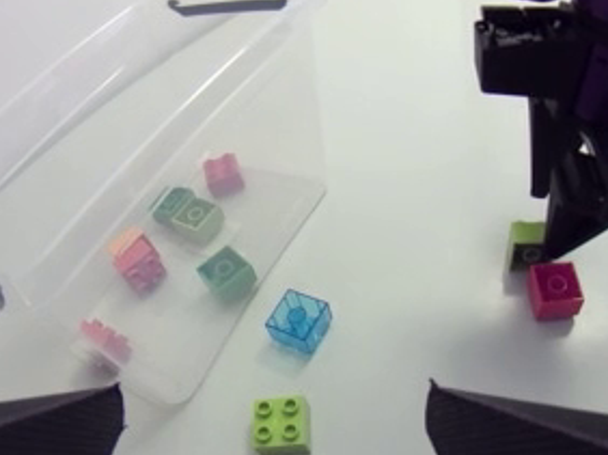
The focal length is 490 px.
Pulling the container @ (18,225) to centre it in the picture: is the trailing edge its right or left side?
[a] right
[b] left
[b]
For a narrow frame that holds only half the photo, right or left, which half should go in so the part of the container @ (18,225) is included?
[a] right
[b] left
[b]
